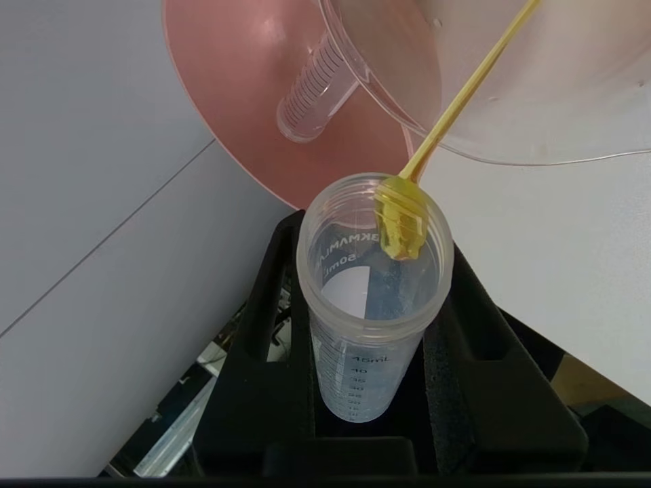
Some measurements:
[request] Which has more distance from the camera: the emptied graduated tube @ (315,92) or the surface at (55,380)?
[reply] I think the surface at (55,380).
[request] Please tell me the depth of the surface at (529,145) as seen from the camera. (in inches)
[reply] That's 4.2 in.
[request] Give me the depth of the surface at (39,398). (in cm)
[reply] The surface at (39,398) sits about 40.5 cm away.
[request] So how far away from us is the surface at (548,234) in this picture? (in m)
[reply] Around 0.274 m.
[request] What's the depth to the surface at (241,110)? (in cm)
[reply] I'd say 27.1 cm.
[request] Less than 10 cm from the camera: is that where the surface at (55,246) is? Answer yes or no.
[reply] no
